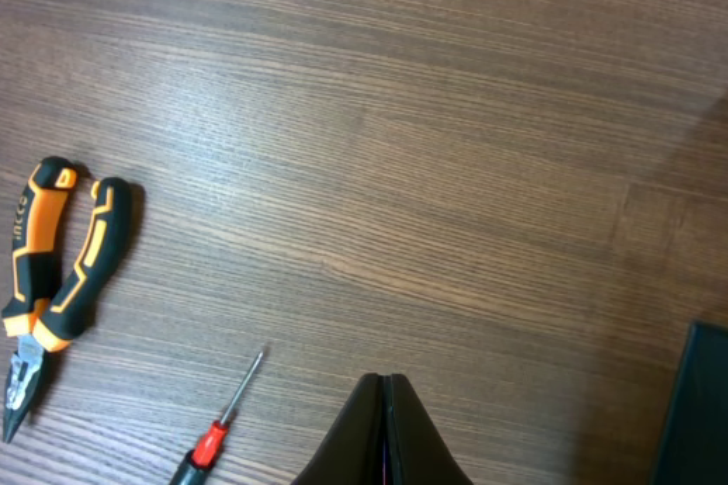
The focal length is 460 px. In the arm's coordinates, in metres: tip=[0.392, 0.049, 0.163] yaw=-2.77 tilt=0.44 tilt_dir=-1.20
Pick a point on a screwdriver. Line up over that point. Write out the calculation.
Screwdriver: pixel (198, 461)
Going straight down, the gripper lands at: (385, 283)
Gap right in the picture ≈ -0.106 m
Gap up in the picture ≈ -0.104 m
Picture right, in the arm's axes = (cos(yaw), sin(yaw)) = (cos(-2.77), sin(-2.77)) = (-0.932, -0.363)
Picture up, in the arm's axes = (-sin(yaw), cos(yaw)) = (0.363, -0.932)
Move = gap right × picture right + gap up × picture up = -0.106 × (-0.932, -0.363) + (-0.104) × (0.363, -0.932) = (0.061, 0.135) m
Target = tip + move = (0.392, 0.049) + (0.061, 0.135) = (0.453, 0.184) m
Length of the move = √(0.061² + 0.135²) = 0.148 m
Lined up to begin with (within 0.02 m)? 0.148 ≥ 0.02, so no
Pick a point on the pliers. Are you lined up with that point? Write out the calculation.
Pliers: pixel (45, 311)
Going straight down, the gripper lands at: (385, 283)
Gap right in the picture ≈ -0.189 m
Gap up in the picture ≈ -0.016 m
Picture right, in the arm's axes = (cos(yaw), sin(yaw)) = (cos(-2.77), sin(-2.77)) = (-0.932, -0.363)
Picture up, in the arm's axes = (-sin(yaw), cos(yaw)) = (0.363, -0.932)
Move = gap right × picture right + gap up × picture up = -0.189 × (-0.932, -0.363) + (-0.016) × (0.363, -0.932) = (0.170, 0.084) m
Target = tip + move = (0.392, 0.049) + (0.170, 0.084) = (0.562, 0.133) m
Length of the move = √(0.170² + 0.084²) = 0.190 m
Lined up (within 0.02 m)? 0.190 ≥ 0.02, so no
